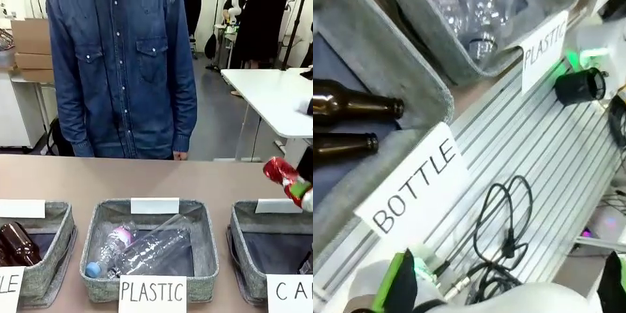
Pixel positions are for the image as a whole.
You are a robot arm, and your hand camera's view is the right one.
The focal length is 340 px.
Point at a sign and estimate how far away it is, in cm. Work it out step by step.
Position in the image: (419, 179)
Edge pixels: (378, 235), (459, 151)
Size in pixels = sqrt((459 - 378)**2 + (235 - 151)**2) = 117 px
Physical size ~ 12.8 cm
Depth = focal length * physical size / size in pixels = 340 * 12.8 / 117 = 37.2 cm
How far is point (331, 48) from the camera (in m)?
0.373
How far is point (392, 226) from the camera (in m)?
0.339
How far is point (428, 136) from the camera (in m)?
0.336
